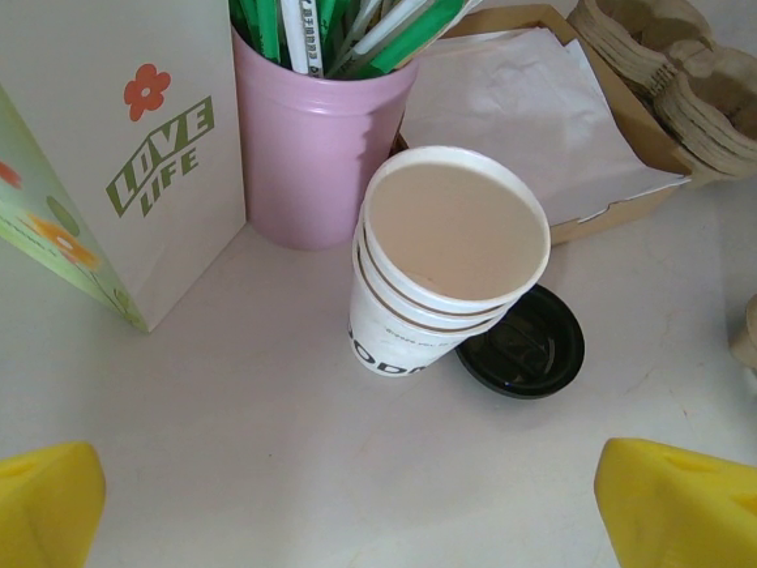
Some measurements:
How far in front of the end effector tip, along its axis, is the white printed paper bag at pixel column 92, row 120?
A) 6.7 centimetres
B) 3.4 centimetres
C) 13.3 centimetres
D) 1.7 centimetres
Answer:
C
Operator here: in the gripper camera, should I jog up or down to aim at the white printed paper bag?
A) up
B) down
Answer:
A
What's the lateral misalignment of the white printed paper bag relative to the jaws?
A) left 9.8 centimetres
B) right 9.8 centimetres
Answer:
A
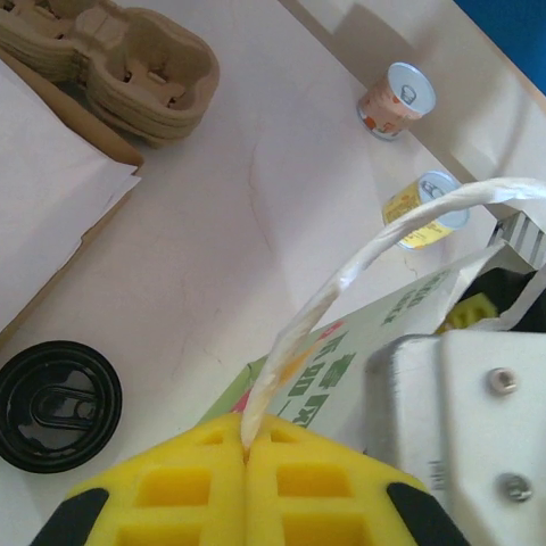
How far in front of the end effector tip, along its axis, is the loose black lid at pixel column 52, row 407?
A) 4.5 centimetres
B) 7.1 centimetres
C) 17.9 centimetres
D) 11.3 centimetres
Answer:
C
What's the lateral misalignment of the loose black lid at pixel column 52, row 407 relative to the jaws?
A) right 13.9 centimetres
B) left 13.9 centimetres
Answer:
B
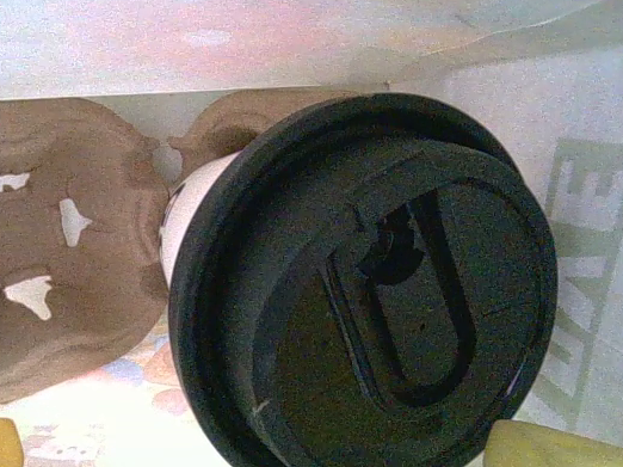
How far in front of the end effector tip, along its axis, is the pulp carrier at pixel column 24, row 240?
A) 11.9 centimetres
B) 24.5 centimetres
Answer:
A
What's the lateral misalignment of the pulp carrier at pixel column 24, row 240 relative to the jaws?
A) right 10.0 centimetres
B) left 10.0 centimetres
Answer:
B
